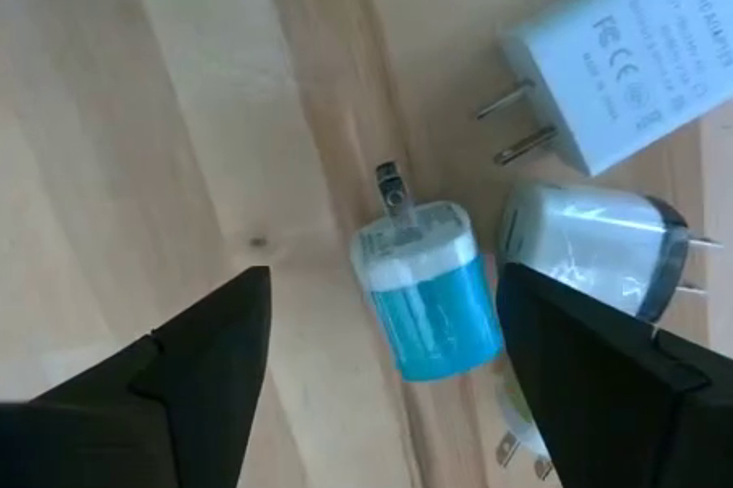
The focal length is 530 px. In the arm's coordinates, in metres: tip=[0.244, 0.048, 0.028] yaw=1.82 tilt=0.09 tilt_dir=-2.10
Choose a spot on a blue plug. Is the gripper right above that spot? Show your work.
Blue plug: pixel (430, 287)
Going straight down, the gripper lands at: (396, 273)
Error right in the picture ≈ 0.008 m
Error up in the picture ≈ -0.003 m
Picture right, in the arm's axes = (cos(yaw), sin(yaw)) = (cos(1.82), sin(1.82)) = (-0.247, 0.969)
Picture up, in the arm's axes = (-sin(yaw), cos(yaw)) = (-0.969, -0.247)
Move = error right × picture right + error up × picture up = 0.008 × (-0.247, 0.969) + (-0.003) × (-0.969, -0.247) = (0.001, 0.008) m
New position = tip + move = (0.244, 0.048) + (0.001, 0.008) = (0.245, 0.056) m
Distance to move = √(0.001² + 0.008²) = 0.008 m
Lined up (within 0.02 m)? 0.008 < 0.02, so yes
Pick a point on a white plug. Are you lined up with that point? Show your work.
White plug: pixel (638, 42)
Going straight down, the gripper lands at: (396, 273)
Error right in the picture ≈ 0.048 m
Error up in the picture ≈ 0.051 m
Picture right, in the arm's axes = (cos(yaw), sin(yaw)) = (cos(1.82), sin(1.82)) = (-0.247, 0.969)
Picture up, in the arm's axes = (-sin(yaw), cos(yaw)) = (-0.969, -0.247)
Move = error right × picture right + error up × picture up = 0.048 × (-0.247, 0.969) + 0.051 × (-0.969, -0.247) = (-0.061, 0.034) m
New position = tip + move = (0.244, 0.048) + (-0.061, 0.034) = (0.183, 0.082) m
Distance to move = √((-0.061)² + 0.034²) = 0.070 m
Lined up (within 0.02 m)? 0.070 ≥ 0.02, so no
